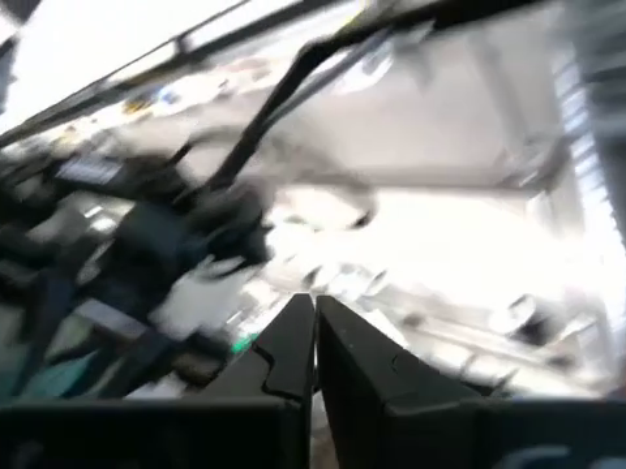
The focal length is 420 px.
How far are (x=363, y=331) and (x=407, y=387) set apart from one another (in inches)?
0.83

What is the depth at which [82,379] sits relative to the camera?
60.5cm

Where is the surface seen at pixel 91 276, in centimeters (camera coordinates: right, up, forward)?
(-16.1, -3.1, 29.4)

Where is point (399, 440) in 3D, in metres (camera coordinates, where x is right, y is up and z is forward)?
(0.011, -0.026, 0.054)

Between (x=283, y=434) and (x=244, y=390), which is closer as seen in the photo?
(x=283, y=434)

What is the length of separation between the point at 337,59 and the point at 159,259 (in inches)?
29.21

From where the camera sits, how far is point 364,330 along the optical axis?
83 millimetres

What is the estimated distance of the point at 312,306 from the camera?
0.316ft

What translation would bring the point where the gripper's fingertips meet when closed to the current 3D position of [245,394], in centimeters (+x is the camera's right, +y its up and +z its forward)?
(-1.0, -0.2, -5.2)

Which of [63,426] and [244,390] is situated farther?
[244,390]

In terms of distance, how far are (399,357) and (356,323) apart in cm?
1.6

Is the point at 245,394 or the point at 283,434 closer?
the point at 283,434

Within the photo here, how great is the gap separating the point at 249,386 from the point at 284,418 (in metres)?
0.028

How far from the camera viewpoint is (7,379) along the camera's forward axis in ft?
1.598

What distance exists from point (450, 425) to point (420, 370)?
25mm

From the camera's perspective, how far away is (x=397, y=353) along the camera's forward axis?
7.2 cm

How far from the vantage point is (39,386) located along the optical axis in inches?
20.15

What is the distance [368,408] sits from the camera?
64 mm

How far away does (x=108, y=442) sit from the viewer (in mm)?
33

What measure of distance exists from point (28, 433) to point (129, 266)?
290 mm

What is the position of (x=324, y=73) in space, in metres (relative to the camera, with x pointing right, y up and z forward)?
(0.022, 0.349, 0.923)

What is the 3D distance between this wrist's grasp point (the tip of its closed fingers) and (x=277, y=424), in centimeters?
7.6

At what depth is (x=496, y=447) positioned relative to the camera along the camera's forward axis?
0.037 meters
